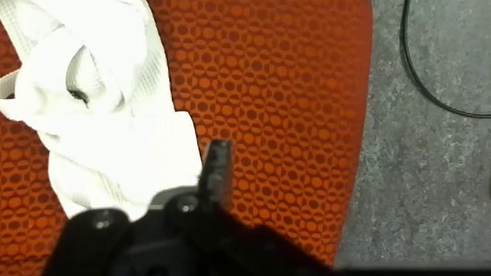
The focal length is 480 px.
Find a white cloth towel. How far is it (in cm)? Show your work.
Location: (87, 90)
Edge pixels: (0, 109), (163, 49)
Apparent span = √((163 - 0)² + (109 - 49)²) = 174 px
Real span ≈ 17.6 cm
Depth = focal length · real span / apparent span = 480 · 17.6 / 174 = 48.6 cm
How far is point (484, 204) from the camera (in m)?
1.160
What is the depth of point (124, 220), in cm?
10.9
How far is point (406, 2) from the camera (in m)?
1.045
